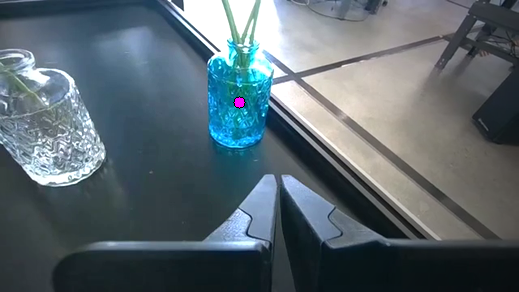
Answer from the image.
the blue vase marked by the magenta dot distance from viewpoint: 24.9 centimeters
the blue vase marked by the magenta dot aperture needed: 5.9 centimeters
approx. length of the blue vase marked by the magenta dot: 10.5 centimeters
